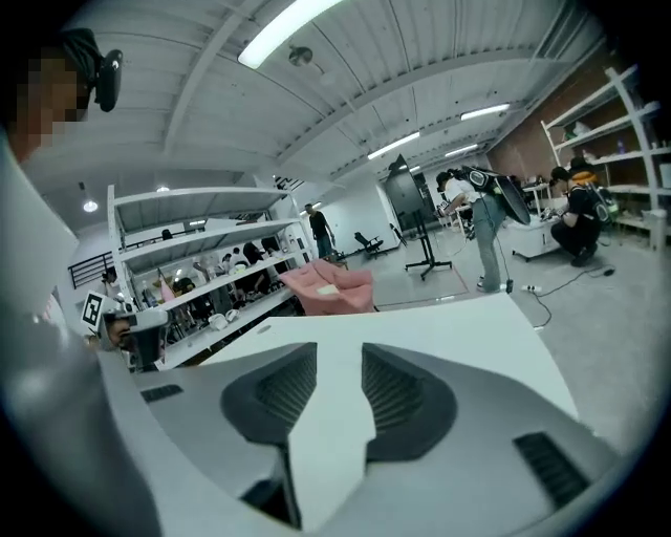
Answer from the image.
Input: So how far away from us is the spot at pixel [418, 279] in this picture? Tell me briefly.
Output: Seen from the camera, the spot at pixel [418, 279] lies at a depth of 87.9 in.
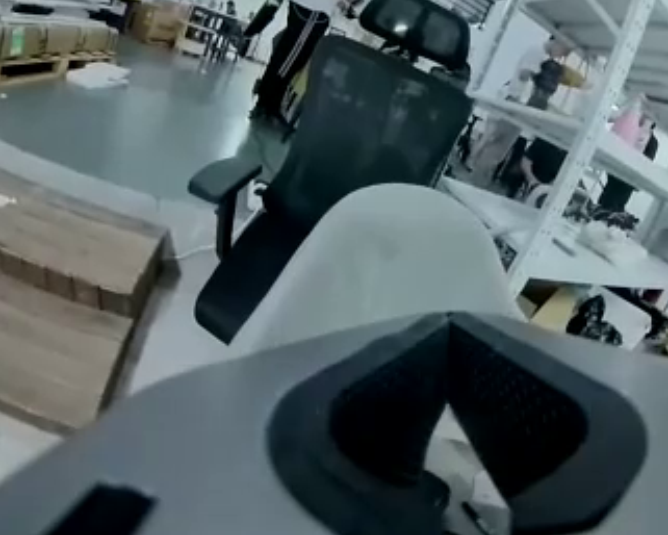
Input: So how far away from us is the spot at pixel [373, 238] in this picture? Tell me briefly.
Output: Seen from the camera, the spot at pixel [373, 238] lies at a depth of 15.3 in.
